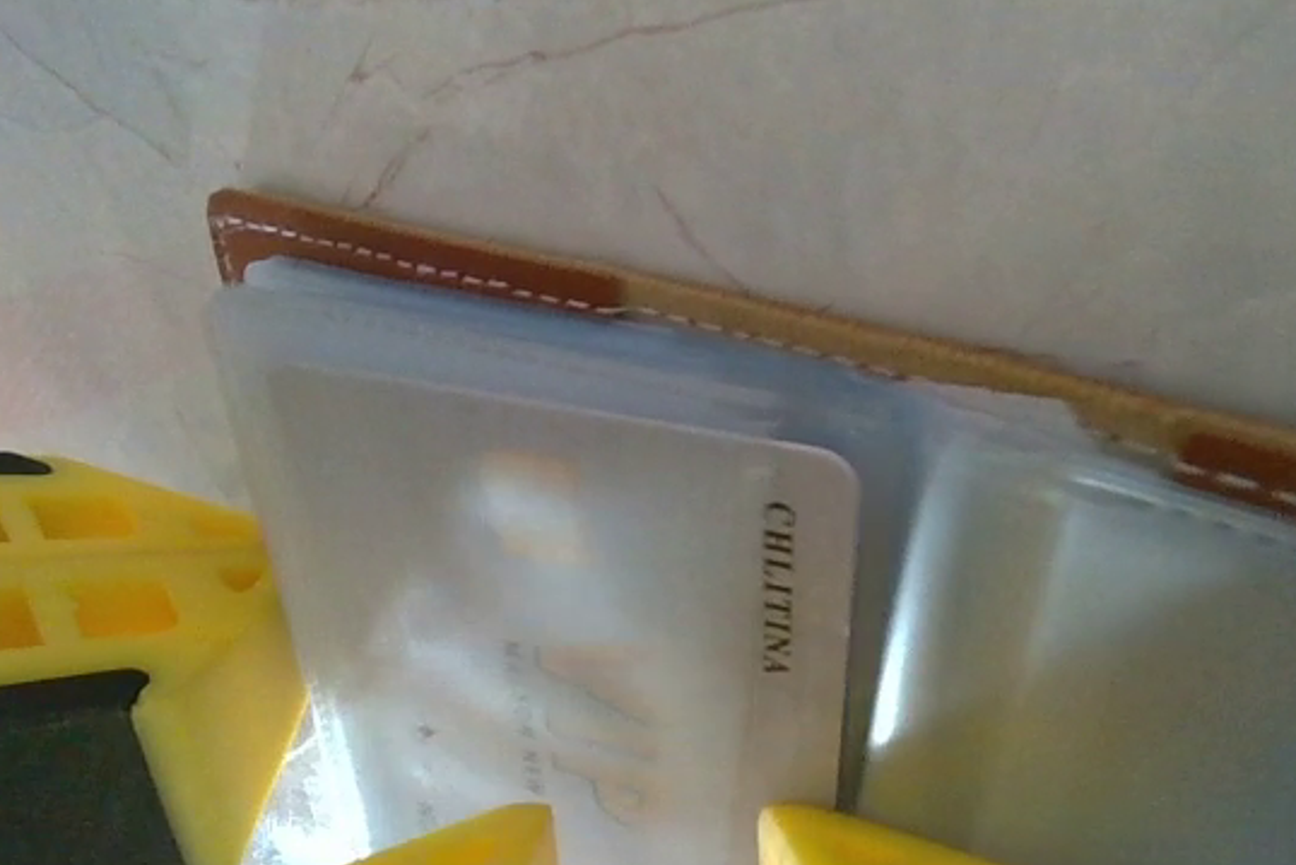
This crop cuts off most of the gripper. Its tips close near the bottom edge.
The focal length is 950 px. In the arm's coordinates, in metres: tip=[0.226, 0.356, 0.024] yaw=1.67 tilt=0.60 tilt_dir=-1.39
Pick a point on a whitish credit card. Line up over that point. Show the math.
Whitish credit card: at (613, 613)
Spot straight below the gripper: (683, 825)
Gap right in the picture ≈ -0.007 m
Gap up in the picture ≈ 0.024 m
Picture right, in the arm's axes = (cos(yaw), sin(yaw)) = (cos(1.67), sin(1.67)) = (-0.099, 0.995)
Picture up, in the arm's axes = (-sin(yaw), cos(yaw)) = (-0.995, -0.099)
Move = gap right · picture right + gap up · picture up = -0.007 · (-0.099, 0.995) + 0.024 · (-0.995, -0.099) = (-0.023, -0.009) m
New position = tip + move = (0.226, 0.356) + (-0.023, -0.009) = (0.203, 0.347) m
Distance to move = √((-0.023)² + (-0.009)²) = 0.025 m
Lined up before the move (within 0.02 m)? 0.025 ≥ 0.02, so no
